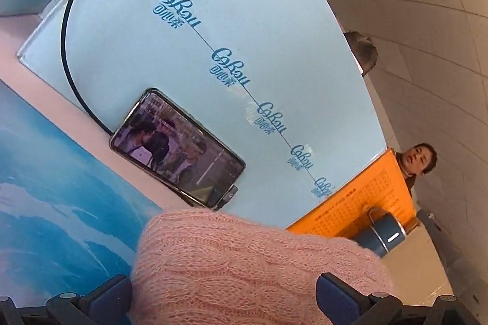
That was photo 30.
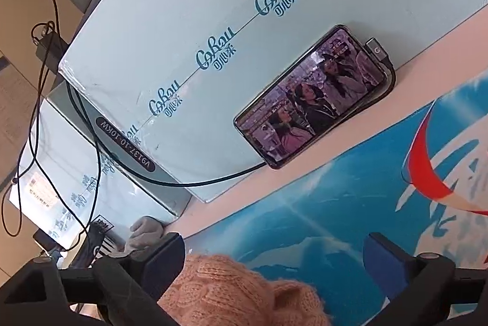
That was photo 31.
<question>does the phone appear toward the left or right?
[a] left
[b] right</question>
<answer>b</answer>
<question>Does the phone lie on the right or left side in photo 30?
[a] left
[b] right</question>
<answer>a</answer>
